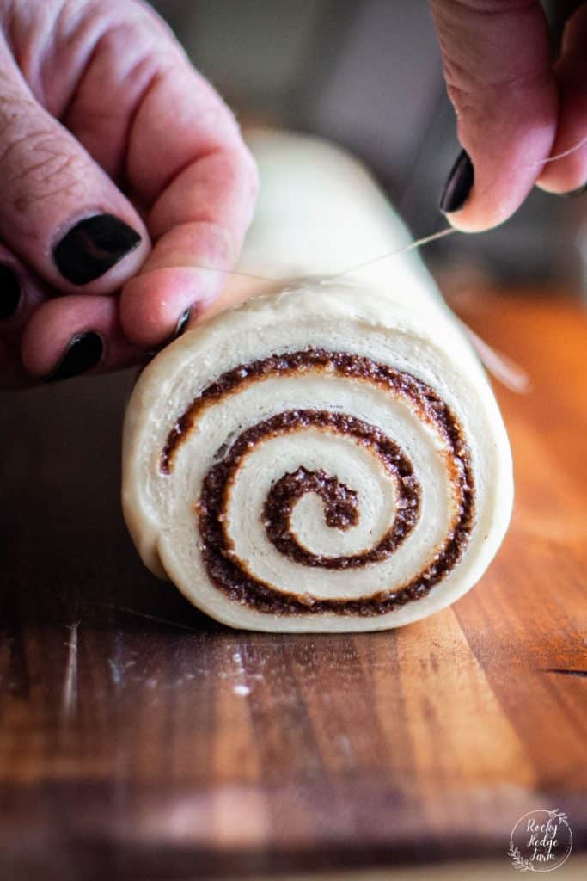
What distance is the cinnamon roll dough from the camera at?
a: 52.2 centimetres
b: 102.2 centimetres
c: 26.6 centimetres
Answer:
c
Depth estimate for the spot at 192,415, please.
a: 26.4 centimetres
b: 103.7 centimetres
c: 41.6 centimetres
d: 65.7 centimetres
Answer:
a
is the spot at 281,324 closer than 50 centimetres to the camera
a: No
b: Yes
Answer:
b
